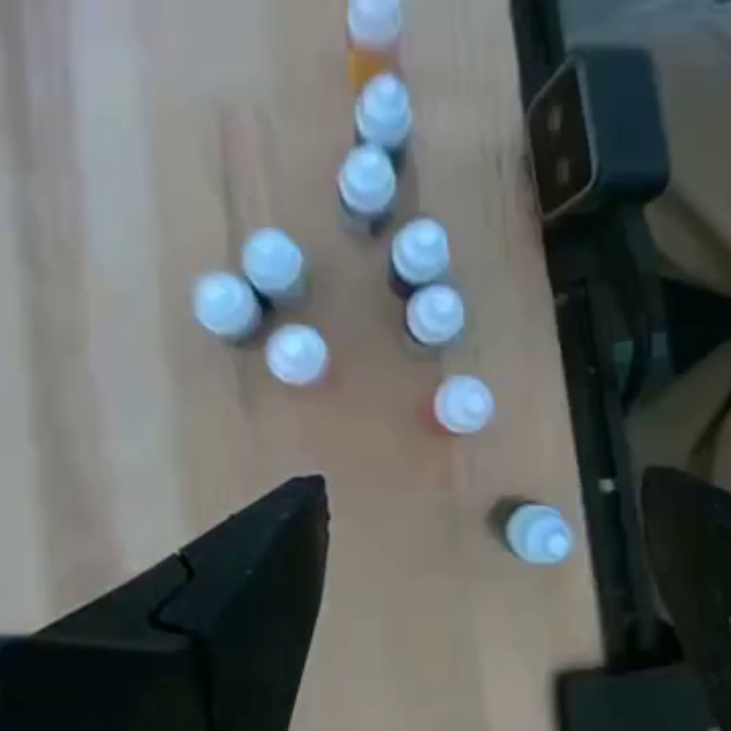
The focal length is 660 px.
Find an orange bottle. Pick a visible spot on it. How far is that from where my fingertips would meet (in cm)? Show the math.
Where the fingertips would meet: at (480, 488), depth ≈ 11.0 cm
Orange bottle: at (366, 49), depth ≈ 21.9 cm
Ahead = object depth - fingertip depth = 21.9 - 11.0 = 10.9 cm
Right of the fingertips ≈ -2.8 cm
Down from the fingertips ≈ -12.7 cm
Distance = √(ahead² + right² + down²) = √(10.9² + (-2.8)² + (-12.7)²) = 17.0 cm
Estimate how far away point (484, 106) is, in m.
0.246
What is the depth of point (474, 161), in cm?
24.4
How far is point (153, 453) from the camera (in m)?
0.221
